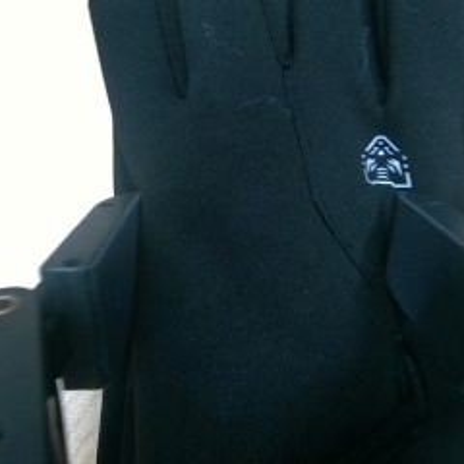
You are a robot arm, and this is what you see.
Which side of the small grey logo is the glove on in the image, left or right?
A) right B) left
B

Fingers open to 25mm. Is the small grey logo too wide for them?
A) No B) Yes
A

